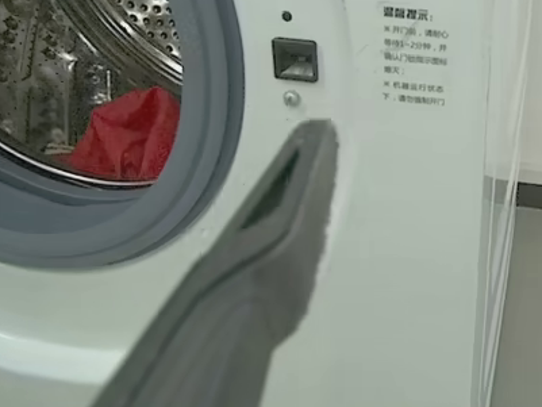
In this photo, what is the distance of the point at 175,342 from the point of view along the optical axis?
0.081 meters

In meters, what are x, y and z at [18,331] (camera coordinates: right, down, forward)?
(-0.176, 0.089, 0.562)

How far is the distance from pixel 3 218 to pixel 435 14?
1.178ft

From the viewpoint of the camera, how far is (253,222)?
0.312 ft

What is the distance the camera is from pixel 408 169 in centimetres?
32.8

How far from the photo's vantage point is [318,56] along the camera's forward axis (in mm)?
334

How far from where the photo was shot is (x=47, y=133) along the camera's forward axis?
26.63 inches

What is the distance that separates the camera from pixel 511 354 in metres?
0.776

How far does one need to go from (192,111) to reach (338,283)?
0.124 meters

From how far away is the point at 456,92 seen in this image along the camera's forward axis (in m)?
0.295

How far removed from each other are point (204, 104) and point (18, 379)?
29.0 centimetres

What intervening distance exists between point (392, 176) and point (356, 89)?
5.0cm

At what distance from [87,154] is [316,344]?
0.325 metres

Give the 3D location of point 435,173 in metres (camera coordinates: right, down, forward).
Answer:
(0.080, -0.014, 0.324)

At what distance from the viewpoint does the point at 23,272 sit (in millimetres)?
527

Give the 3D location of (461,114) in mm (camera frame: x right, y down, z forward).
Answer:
(87, -41, 300)

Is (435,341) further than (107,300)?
No

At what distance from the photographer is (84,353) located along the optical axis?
0.543 m

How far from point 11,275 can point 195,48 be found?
0.254m
